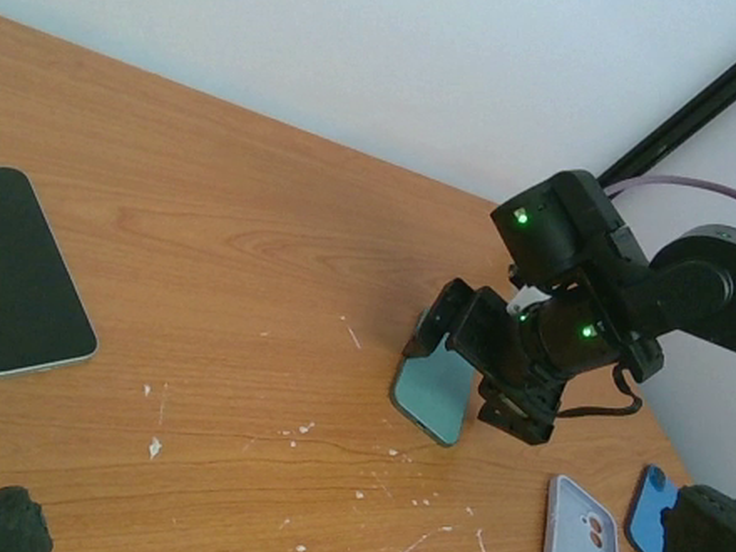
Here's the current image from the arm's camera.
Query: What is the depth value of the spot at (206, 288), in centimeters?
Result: Looks like 48.3 centimeters.
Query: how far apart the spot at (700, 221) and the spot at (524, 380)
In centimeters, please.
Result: Around 55.9 centimeters.
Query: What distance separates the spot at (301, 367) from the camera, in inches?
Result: Roughly 19.5 inches from the viewpoint.
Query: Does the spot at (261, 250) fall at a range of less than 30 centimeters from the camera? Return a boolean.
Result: False
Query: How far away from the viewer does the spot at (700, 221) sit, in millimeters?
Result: 900 millimeters from the camera.
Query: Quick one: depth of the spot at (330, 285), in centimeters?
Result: 58.2 centimeters from the camera.
